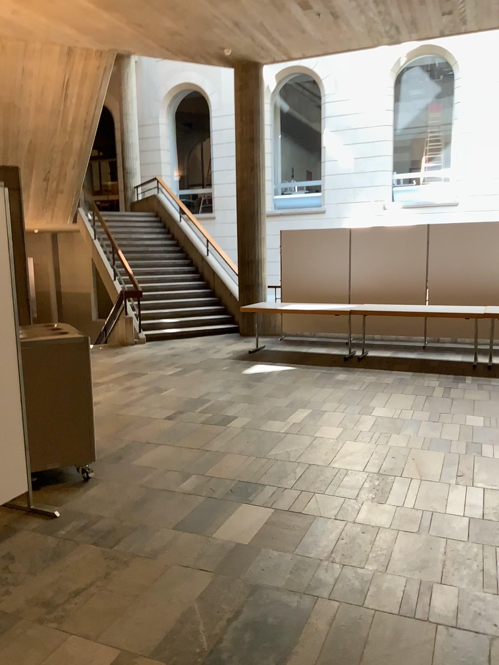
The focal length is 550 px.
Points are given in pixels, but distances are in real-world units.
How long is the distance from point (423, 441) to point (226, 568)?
89.1 inches

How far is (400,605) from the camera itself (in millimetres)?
2406

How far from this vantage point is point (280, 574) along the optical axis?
2.66 meters

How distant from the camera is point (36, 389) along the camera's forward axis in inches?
138

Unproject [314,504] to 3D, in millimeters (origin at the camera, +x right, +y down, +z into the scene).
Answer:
(405, 1098, 3400)

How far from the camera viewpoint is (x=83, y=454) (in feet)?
12.8

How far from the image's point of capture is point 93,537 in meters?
3.04

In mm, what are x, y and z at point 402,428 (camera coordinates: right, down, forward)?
(1306, 875, 4684)

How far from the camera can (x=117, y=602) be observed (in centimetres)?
247

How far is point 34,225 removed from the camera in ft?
16.1

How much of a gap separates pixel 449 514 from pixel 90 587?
2006mm

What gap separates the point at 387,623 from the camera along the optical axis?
229 cm

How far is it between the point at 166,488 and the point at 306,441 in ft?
4.29

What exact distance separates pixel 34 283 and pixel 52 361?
5.31ft

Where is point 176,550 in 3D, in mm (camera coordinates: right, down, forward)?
(-374, 1176, 2887)

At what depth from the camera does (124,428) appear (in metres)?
4.92

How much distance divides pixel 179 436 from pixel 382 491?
6.04 feet

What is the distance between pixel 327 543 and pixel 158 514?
102 cm
